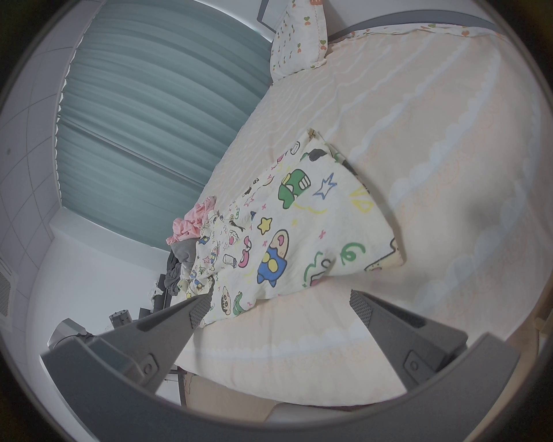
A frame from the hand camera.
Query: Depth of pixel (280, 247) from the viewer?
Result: 5.8 in
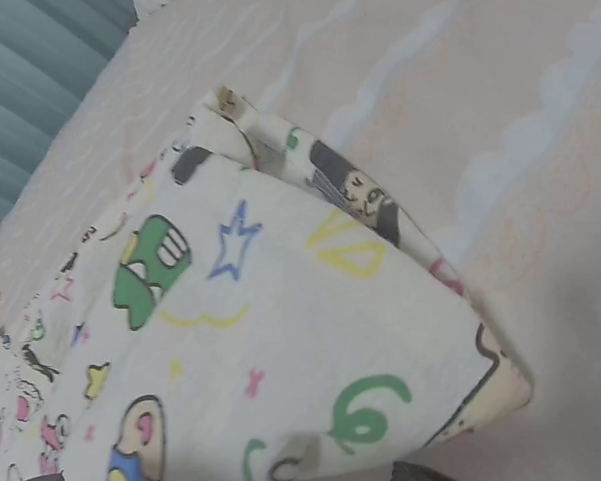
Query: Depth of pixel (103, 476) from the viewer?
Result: 3.8 in
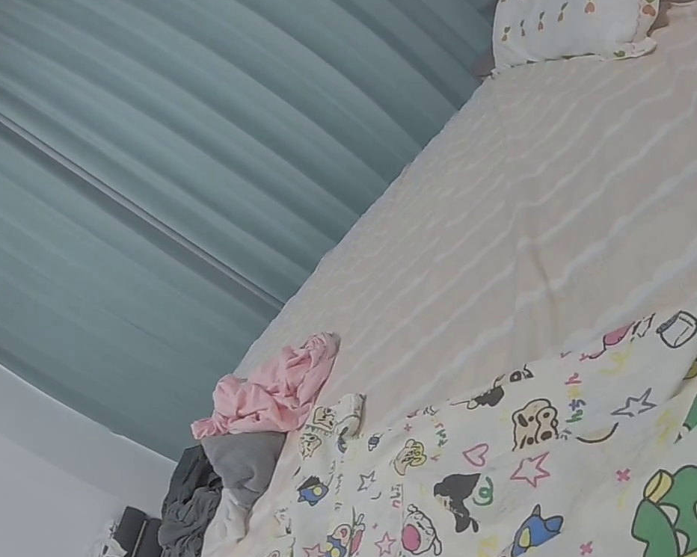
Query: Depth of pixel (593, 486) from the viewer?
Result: 6.3 in
